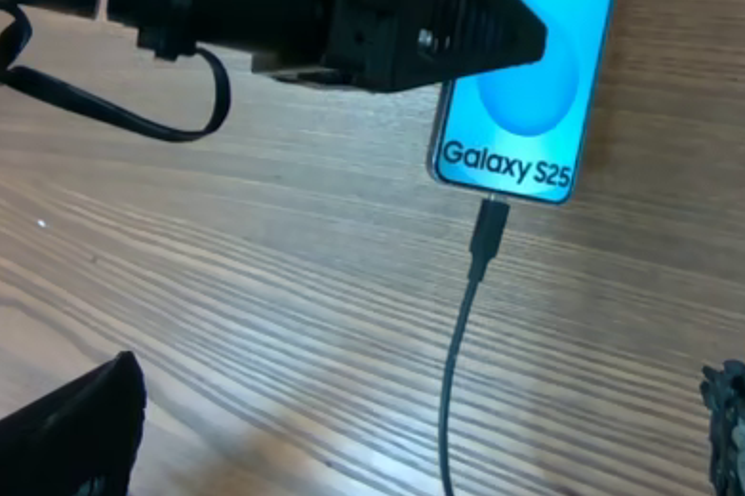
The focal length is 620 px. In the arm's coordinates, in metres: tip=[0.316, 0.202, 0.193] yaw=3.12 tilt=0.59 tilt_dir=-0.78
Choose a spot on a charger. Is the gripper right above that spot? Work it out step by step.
Charger: at (486, 233)
Going straight down, the gripper lands at: (627, 232)
Error right in the picture ≈ -0.062 m
Error up in the picture ≈ -0.003 m
Picture right, in the arm's axes = (cos(yaw), sin(yaw)) = (cos(3.12), sin(3.12)) = (-1.000, 0.022)
Picture up, in the arm's axes = (-sin(yaw), cos(yaw)) = (-0.022, -1.000)
Move = error right * picture right + error up * picture up = -0.062 * (-1.000, 0.022) + (-0.003) * (-0.022, -1.000) = (0.062, 0.002) m
Target = tip + move = (0.316, 0.202) + (0.062, 0.002) = (0.378, 0.204) m
Length of the move = sqrt(0.062^2 + 0.002^2) = 0.062 m
Lined up (within 0.02 m)? 0.062 >= 0.02, so no
